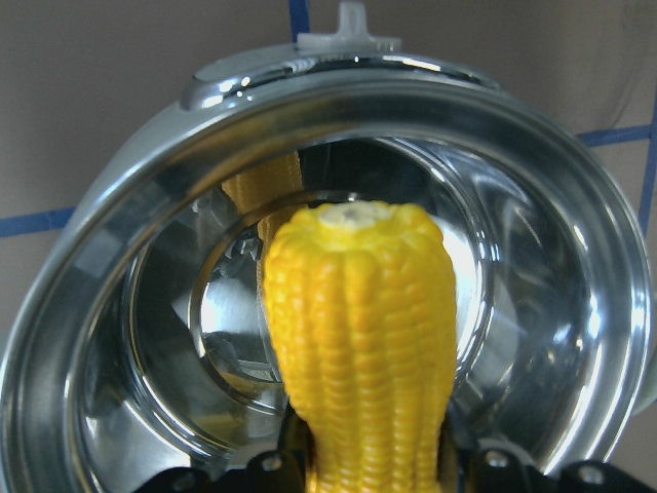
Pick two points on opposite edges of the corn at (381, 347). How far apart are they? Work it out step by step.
Actual span ≈ 5.1 cm
Edges: (274, 347), (455, 347)
Span in pixels = 455 − 274 = 181 px
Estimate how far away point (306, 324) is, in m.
0.122
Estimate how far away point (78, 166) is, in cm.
24.4
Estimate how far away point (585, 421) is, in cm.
21.1
